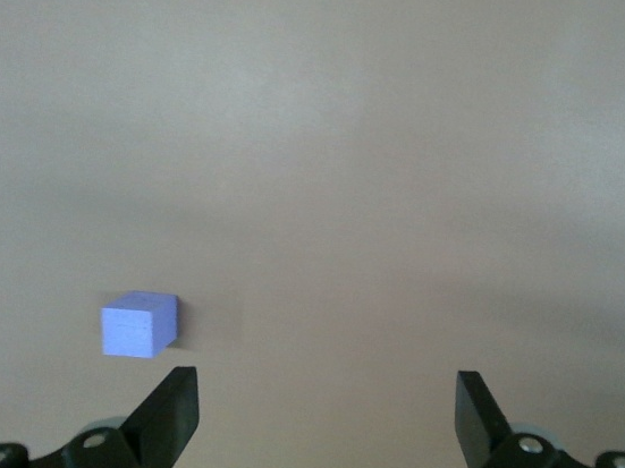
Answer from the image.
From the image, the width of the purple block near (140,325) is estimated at 9 centimetres.
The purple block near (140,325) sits 50 centimetres from the camera.
